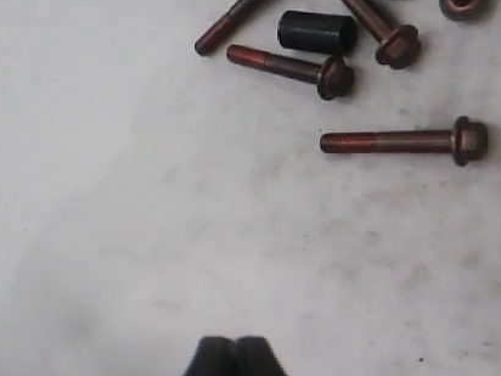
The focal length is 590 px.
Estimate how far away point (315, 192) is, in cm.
29.0
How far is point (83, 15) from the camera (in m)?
0.388
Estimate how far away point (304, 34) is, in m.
0.277
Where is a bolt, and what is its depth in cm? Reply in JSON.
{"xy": [403, 141], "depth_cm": 25.6}
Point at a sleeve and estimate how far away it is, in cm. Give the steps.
Position in the image: (317, 33)
Opposite edges: (277, 29), (357, 37)
Size in the image = √((357 − 277)² + (37 − 29)²) = 80 px
Actual size ≈ 3.8 cm
Distance = focal length × actual size / size in the image = 590 × 3.8 / 80 = 28.0 cm
